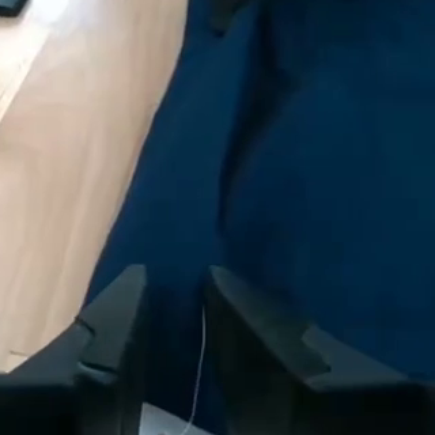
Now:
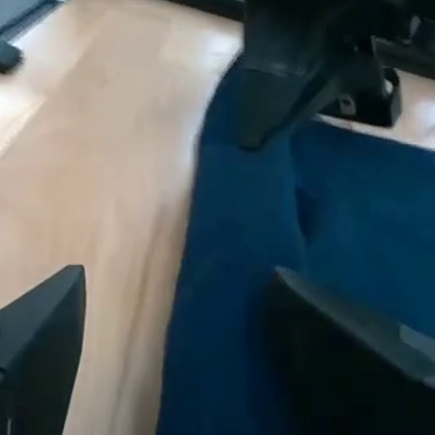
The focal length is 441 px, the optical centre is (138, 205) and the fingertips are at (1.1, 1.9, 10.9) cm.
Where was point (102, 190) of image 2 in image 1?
[94, 115]
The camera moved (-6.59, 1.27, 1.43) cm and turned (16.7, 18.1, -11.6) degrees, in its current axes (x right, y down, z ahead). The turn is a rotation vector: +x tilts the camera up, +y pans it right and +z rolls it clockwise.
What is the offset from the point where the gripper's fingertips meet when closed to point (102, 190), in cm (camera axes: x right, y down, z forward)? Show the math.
Same point in image 1: (94, 115)
Lens distortion: small
With the camera's turn undone = (94, 115) rotated by (-16.7, -18.1, 11.6) degrees = (-46, 221)
Parallax in x = -46 - 102 = -148 px
Pixels from centre = -46 - 138 = -184 px
Depth = (focal length × move right - pixels from centre × move ahead) / parallax = (441 × (-6.59) - (-184) × 1.43) / (-148) = (-2906.19 - (-263.12)) / (-148) = -2643.07 / (-148) = 17.9 cm
Right of the camera = (x - centre x) × depth / focal length = (102 - 138) × 17.9 / 441 = -1.5 cm
Down from the camera = (y - centre y) × depth / focal length = (190 - 205) × 17.9 / 441 = -0.6 cm
From the fingertips = (right, down, depth) - fingertips = (-1.5, -0.6, 17.9) - (1.1, 1.9, 10.9) = (-2.6, -2.5, 7.0) cm
Between the fingers? no
